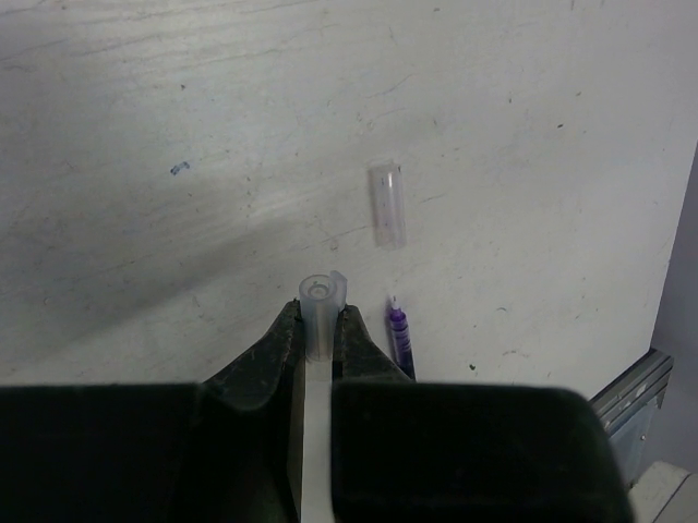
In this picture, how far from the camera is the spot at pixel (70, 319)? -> 15.1 cm
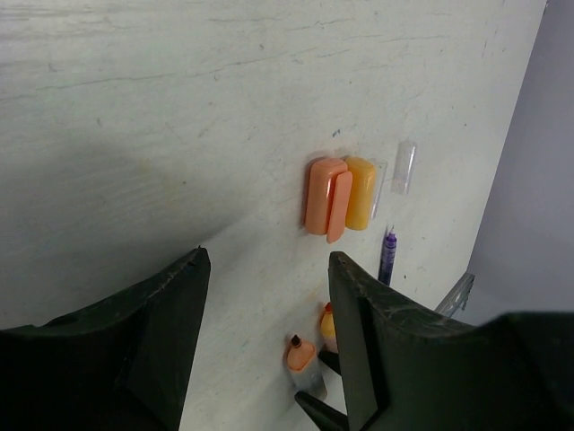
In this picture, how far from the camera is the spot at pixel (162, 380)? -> 9.6 cm
